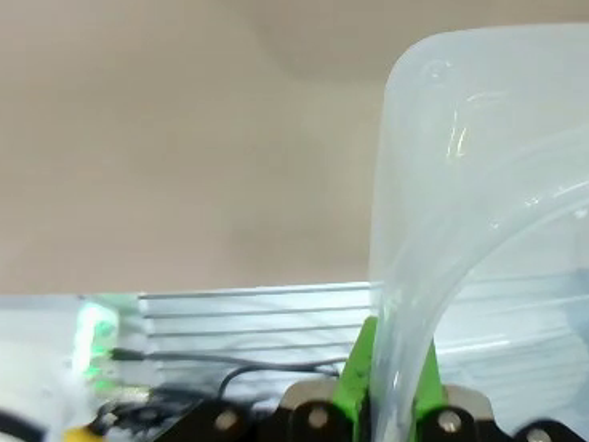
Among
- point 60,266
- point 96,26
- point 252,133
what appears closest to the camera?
point 96,26

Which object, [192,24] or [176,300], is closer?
[192,24]

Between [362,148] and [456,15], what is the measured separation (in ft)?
0.32

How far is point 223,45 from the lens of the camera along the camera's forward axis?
0.30 metres

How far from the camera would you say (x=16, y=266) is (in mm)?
380

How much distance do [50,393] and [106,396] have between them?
0.09m

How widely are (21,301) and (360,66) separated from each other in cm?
40.8

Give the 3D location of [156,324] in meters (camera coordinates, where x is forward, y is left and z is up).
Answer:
(0.618, 0.153, -0.112)

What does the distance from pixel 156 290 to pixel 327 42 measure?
20.8 centimetres

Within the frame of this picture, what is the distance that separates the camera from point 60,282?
15.40 inches

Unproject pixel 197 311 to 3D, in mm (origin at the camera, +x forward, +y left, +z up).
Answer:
(618, 106, -97)

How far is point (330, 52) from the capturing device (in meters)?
0.31

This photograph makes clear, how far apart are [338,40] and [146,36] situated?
0.10m

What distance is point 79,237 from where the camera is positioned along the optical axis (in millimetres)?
369

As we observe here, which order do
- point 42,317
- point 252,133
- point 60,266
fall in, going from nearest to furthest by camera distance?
1. point 252,133
2. point 60,266
3. point 42,317

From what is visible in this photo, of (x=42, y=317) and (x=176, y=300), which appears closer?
(x=42, y=317)

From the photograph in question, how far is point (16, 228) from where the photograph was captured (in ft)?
1.18

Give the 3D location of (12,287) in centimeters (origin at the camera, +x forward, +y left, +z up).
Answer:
(39.2, 20.8, -4.8)

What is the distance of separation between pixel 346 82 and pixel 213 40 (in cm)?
7.8

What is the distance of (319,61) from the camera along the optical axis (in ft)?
1.02

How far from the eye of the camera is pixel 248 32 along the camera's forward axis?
29.7 cm

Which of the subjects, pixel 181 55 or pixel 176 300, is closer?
pixel 181 55

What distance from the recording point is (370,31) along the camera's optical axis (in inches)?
11.85
